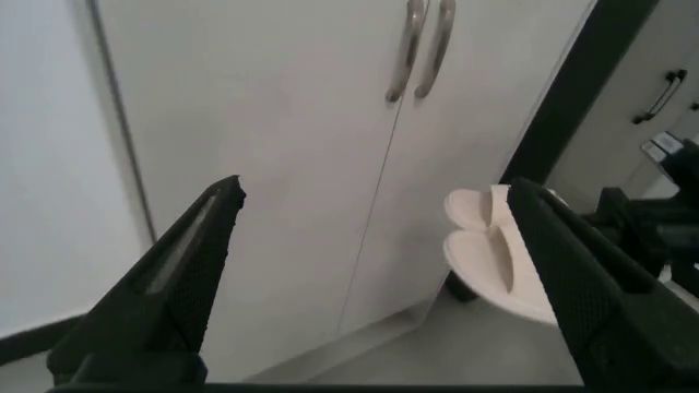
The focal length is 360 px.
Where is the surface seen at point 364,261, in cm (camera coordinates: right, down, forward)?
(3.1, 9.4, 55.8)

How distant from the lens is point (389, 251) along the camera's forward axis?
58.0 centimetres

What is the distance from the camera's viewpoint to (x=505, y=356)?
92.3cm

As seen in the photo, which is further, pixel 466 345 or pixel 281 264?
pixel 466 345

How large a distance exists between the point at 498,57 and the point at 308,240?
0.33 m

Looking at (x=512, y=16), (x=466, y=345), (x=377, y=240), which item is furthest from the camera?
(x=466, y=345)

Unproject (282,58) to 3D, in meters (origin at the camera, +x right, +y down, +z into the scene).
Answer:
(-0.051, -0.117, 0.289)

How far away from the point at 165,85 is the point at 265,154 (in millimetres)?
106

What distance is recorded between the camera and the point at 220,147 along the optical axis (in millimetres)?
306

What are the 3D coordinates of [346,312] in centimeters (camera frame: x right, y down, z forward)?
(0.4, 20.2, 64.6)

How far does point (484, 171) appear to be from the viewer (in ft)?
1.92

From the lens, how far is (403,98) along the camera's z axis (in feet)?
1.28

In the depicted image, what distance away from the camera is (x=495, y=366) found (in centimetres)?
89.6

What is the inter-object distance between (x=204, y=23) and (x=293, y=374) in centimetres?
71.7

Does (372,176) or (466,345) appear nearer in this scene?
(372,176)

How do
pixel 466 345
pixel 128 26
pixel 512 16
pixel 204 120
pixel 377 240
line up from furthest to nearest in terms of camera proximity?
pixel 466 345 → pixel 377 240 → pixel 512 16 → pixel 204 120 → pixel 128 26

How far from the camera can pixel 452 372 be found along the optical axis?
86.0cm

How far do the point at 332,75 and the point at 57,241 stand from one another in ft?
1.81

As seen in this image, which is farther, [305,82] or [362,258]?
[362,258]

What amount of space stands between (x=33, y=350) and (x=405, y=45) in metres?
0.84

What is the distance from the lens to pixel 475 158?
1.792 ft

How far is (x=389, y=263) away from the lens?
0.61m

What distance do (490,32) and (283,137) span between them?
0.27m
